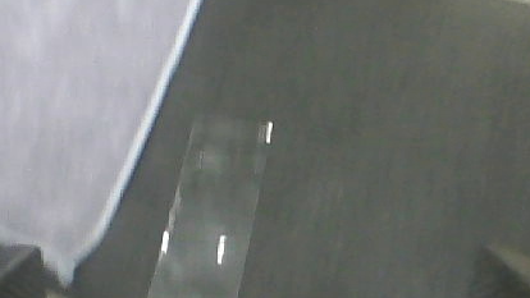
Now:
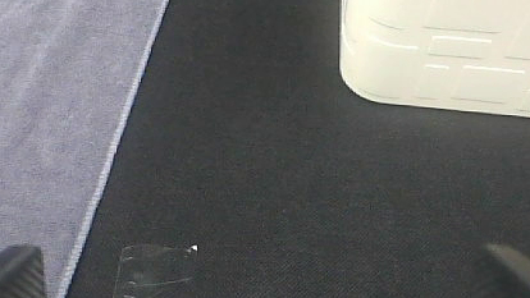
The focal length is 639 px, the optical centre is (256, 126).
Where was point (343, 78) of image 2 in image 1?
out of view
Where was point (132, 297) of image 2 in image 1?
[201, 169]
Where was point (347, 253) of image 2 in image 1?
[431, 158]
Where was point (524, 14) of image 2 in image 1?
out of view
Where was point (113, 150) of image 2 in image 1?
[193, 8]
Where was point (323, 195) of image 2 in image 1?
[415, 89]
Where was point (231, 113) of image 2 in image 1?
out of view
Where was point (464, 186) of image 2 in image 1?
out of view
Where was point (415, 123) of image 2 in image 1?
out of view
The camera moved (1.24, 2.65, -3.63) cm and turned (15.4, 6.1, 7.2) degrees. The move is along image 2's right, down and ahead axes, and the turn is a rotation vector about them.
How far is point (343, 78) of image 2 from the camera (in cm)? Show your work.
Same point in image 1: out of view, so can't triangulate
Estimated depth ~ 47.7 cm
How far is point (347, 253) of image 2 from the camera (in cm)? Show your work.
Same point in image 1: (431, 158)
Lens distortion: small
With the camera's turn undone = (431, 158) rotated by (-15.4, -6.1, -7.2) degrees = (379, 315)
Shift in y = 315 - 253 = 62 px
Pixels from centre = 315 - 126 = 189 px
Depth = (focal length * move down - pixels from centre * move ahead) / shift = (639 * 2.65 - 189 * (-3.63)) / 62 = (1693.35 - (-686.07)) / 62 = 2379.42 / 62 = 38.4 cm
